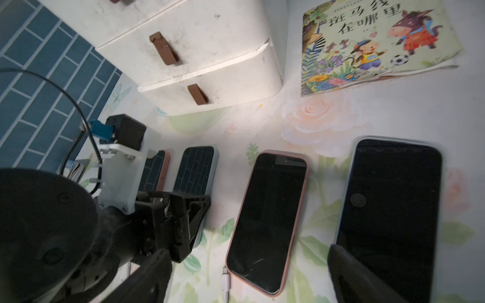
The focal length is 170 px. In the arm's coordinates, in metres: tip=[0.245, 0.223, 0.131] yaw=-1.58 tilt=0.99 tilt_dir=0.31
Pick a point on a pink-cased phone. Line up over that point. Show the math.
Pink-cased phone: at (270, 152)
Going straight down, the gripper lands at: (290, 251)
Offset right in the picture: about -0.015 m
Offset up in the picture: about 0.118 m
Picture right, in the arm's axes = (cos(yaw), sin(yaw)) = (cos(-1.58), sin(-1.58)) = (-0.009, -1.000)
Picture up, in the arm's axes = (-sin(yaw), cos(yaw)) = (1.000, -0.009)
Move = offset right * picture right + offset up * picture up = -0.015 * (-0.009, -1.000) + 0.118 * (1.000, -0.009) = (0.118, 0.014) m
Goal = tip + move = (0.245, 0.223) + (0.118, 0.014) = (0.363, 0.237) m
Length of the move = sqrt(0.118^2 + 0.014^2) = 0.119 m
Lined up already (within 0.02 m)? 0.119 >= 0.02, so no
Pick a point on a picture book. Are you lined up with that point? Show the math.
Picture book: at (369, 40)
Going straight down, the gripper lands at: (290, 251)
Offset right in the picture: about 0.143 m
Offset up in the picture: about 0.258 m
Picture right, in the arm's axes = (cos(yaw), sin(yaw)) = (cos(-1.58), sin(-1.58)) = (-0.009, -1.000)
Picture up, in the arm's axes = (-sin(yaw), cos(yaw)) = (1.000, -0.009)
Move = offset right * picture right + offset up * picture up = 0.143 * (-0.009, -1.000) + 0.258 * (1.000, -0.009) = (0.257, -0.145) m
Goal = tip + move = (0.245, 0.223) + (0.257, -0.145) = (0.502, 0.078) m
Length of the move = sqrt(0.257^2 + (-0.145)^2) = 0.295 m
Lined up (within 0.02 m)? 0.295 >= 0.02, so no
